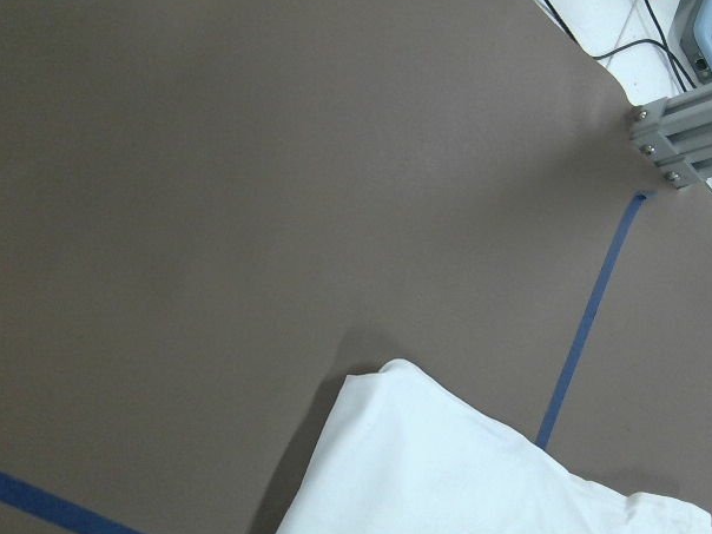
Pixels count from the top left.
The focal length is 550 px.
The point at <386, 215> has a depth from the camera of 30.9 cm.
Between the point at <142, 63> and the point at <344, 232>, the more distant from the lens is the point at <344, 232>.
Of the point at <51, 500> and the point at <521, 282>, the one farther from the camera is the point at <521, 282>.
